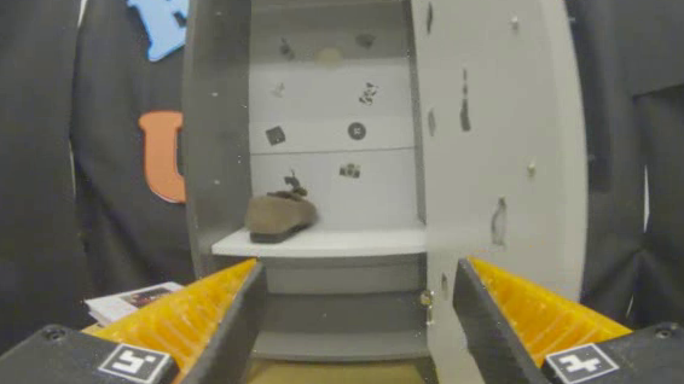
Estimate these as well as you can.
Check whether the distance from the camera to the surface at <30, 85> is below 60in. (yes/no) yes
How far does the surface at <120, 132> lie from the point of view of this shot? around 1109mm
